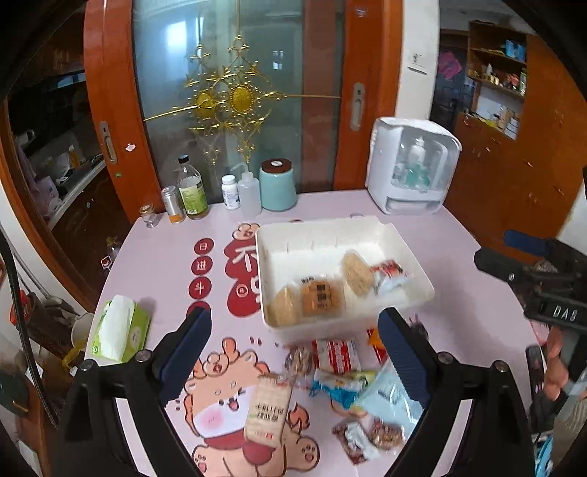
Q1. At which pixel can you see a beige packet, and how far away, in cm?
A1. column 268, row 410, 29 cm

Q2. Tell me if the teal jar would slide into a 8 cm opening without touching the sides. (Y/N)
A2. N

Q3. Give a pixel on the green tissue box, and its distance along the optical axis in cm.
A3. column 117, row 330, 30 cm

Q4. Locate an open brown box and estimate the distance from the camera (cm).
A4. There isn't an open brown box in this view.

